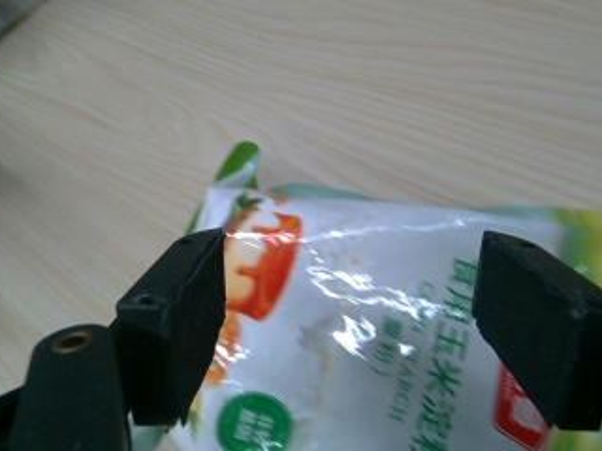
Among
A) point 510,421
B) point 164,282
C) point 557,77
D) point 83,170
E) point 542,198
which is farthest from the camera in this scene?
point 83,170

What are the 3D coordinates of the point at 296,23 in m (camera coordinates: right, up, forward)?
(-0.003, 0.141, 0.284)

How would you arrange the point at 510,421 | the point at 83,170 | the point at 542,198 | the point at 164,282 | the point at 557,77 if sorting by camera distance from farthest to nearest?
the point at 83,170 > the point at 557,77 > the point at 542,198 > the point at 510,421 > the point at 164,282

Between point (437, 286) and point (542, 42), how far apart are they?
0.18 meters

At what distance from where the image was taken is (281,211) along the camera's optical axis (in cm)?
15.3

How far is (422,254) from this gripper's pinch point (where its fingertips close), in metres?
0.04

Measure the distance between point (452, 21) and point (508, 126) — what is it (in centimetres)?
8.8

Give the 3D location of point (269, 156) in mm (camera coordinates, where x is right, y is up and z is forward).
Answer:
(-18, 39, 235)

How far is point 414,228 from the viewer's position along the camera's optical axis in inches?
5.68

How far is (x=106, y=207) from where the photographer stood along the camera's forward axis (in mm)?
245

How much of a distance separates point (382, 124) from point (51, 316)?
8.15 inches

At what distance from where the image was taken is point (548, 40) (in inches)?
9.02

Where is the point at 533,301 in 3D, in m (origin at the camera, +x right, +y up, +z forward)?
(0.044, -0.015, 0.077)

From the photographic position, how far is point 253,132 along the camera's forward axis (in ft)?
0.81

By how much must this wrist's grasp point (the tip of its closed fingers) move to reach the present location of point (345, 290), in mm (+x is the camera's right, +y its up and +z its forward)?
(4, -16, 28)

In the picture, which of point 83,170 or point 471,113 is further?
point 83,170

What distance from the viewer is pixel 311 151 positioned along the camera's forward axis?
230 millimetres

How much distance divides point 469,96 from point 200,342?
8.11 inches

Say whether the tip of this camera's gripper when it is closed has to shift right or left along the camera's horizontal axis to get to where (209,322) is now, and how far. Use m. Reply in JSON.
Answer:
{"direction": "left", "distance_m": 0.030}

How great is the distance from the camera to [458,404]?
127mm

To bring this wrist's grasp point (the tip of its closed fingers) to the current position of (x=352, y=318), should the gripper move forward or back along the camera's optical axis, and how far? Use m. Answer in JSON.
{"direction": "forward", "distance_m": 0.025}

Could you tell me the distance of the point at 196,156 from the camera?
0.25 metres

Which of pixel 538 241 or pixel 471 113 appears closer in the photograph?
pixel 538 241

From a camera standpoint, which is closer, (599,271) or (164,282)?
(164,282)

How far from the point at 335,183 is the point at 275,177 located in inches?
1.36

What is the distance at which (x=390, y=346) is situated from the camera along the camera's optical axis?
0.13 meters

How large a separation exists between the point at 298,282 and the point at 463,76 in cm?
16.7
